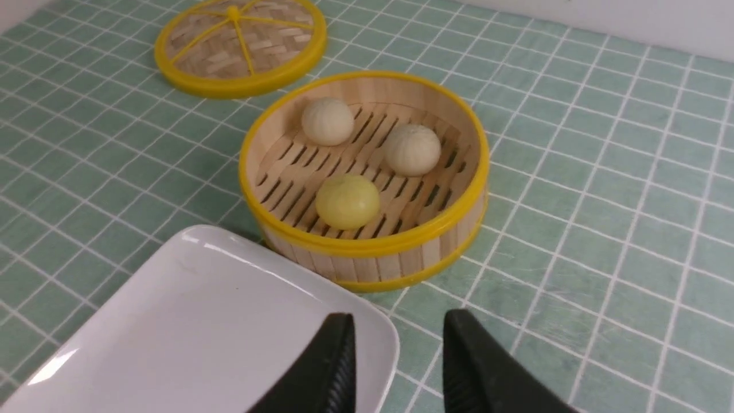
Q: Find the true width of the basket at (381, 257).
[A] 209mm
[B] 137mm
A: A
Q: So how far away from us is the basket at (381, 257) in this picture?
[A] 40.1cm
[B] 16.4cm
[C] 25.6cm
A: A
